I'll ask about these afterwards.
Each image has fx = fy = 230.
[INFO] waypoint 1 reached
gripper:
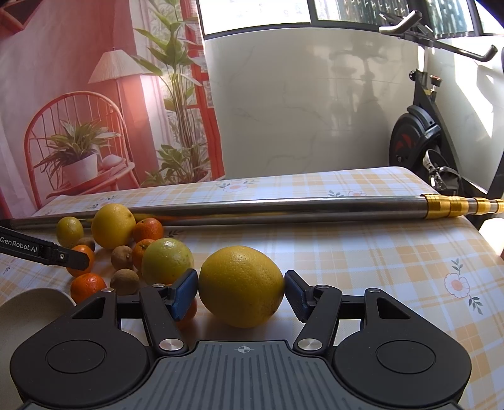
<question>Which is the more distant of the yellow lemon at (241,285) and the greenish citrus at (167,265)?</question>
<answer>the greenish citrus</answer>
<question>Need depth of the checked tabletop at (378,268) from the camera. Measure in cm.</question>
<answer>about 18.2cm</answer>
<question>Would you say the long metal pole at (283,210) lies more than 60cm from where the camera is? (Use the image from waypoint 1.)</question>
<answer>no</answer>
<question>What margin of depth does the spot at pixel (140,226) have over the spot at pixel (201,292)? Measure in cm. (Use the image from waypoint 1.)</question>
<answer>about 12.5cm</answer>
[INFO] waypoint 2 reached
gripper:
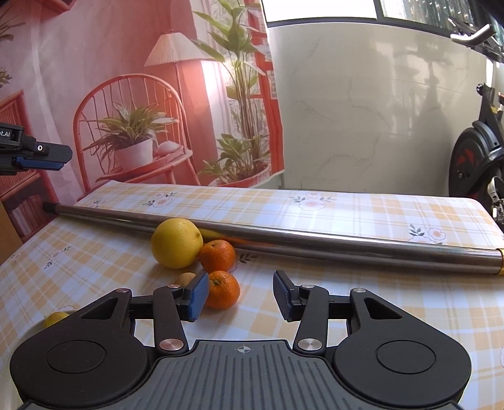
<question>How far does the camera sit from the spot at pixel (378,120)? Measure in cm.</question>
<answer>about 100.6cm</answer>
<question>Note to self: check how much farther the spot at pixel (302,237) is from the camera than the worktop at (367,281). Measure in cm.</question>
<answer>about 3.4cm</answer>
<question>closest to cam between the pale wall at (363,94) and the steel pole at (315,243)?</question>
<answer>the steel pole</answer>
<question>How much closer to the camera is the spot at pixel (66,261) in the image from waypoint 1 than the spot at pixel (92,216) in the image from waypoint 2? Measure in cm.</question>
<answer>21.3cm</answer>
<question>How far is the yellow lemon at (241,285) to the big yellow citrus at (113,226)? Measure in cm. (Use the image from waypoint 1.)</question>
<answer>about 20.0cm</answer>
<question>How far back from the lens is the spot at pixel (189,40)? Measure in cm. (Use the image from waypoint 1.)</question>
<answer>about 85.5cm</answer>
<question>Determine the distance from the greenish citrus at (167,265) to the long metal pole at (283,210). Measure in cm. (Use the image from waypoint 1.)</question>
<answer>about 13.7cm</answer>
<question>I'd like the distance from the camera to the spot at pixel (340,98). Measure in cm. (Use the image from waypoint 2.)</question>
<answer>about 102.7cm</answer>
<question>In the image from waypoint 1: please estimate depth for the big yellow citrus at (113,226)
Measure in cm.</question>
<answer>about 24.7cm</answer>
